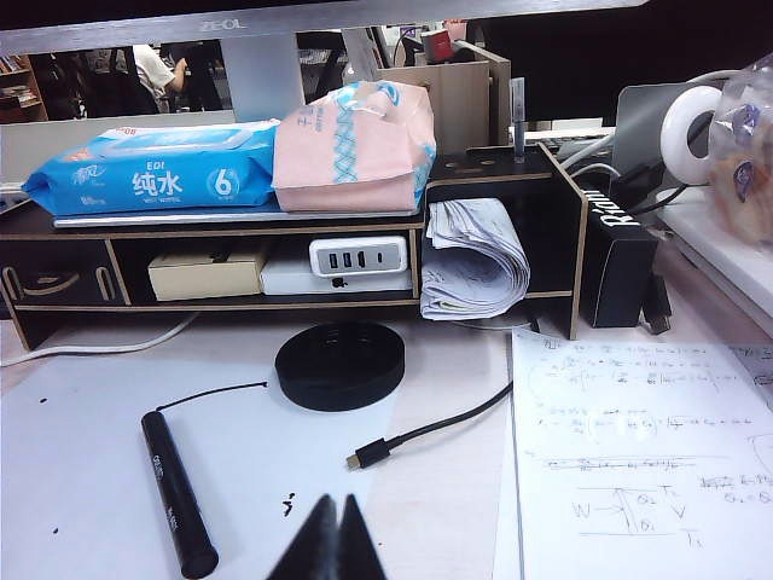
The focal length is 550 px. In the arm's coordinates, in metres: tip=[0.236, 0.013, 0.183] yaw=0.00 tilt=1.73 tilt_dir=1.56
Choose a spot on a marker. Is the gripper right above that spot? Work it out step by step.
Marker: pixel (178, 488)
Where the gripper would land: below the image
Offset right in the image ≈ -0.127 m
Offset up in the image ≈ 0.171 m
Image right, in the arm's axes = (cos(yaw), sin(yaw)) = (cos(0.00), sin(0.00)) = (1.000, 0.000)
Image up, in the arm's axes = (-sin(yaw), cos(yaw)) = (0.000, 1.000)
Move = offset right × image right + offset up × image up = -0.127 × (1.000, 0.000) + 0.171 × (0.000, 1.000) = (-0.127, 0.171) m
Target = tip + move = (0.236, 0.013) + (-0.127, 0.171) = (0.109, 0.184) m
Length of the move = √((-0.127)² + 0.171²) = 0.213 m
Lined up (within 0.02 m)? 0.213 ≥ 0.02, so no
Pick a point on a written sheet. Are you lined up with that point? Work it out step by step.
Written sheet: pixel (640, 458)
Where the gripper would land: below the image
Offset right in the image ≈ 0.141 m
Offset up in the image ≈ 0.193 m
Image right, in the arm's axes = (cos(yaw), sin(yaw)) = (cos(0.00), sin(0.00)) = (1.000, 0.000)
Image up, in the arm's axes = (-sin(yaw), cos(yaw)) = (0.000, 1.000)
Move = offset right × image right + offset up × image up = 0.141 × (1.000, 0.000) + 0.193 × (0.000, 1.000) = (0.141, 0.193) m
Target = tip + move = (0.236, 0.013) + (0.141, 0.193) = (0.377, 0.206) m
Length of the move = √(0.141² + 0.193²) = 0.239 m
Lined up (within 0.02 m)? 0.239 ≥ 0.02, so no
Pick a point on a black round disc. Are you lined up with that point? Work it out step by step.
Black round disc: pixel (338, 361)
Where the gripper would land: below the image
Offset right in the image ≈ -0.048 m
Offset up in the image ≈ 0.295 m
Image right, in the arm's axes = (cos(yaw), sin(yaw)) = (cos(0.00), sin(0.00)) = (1.000, 0.000)
Image up, in the arm's axes = (-sin(yaw), cos(yaw)) = (0.000, 1.000)
Move = offset right × image right + offset up × image up = -0.048 × (1.000, 0.000) + 0.295 × (0.000, 1.000) = (-0.048, 0.295) m
Target = tip + move = (0.236, 0.013) + (-0.048, 0.295) = (0.188, 0.308) m
Length of the move = √((-0.048)² + 0.295²) = 0.299 m
Lined up (within 0.02 m)? 0.299 ≥ 0.02, so no
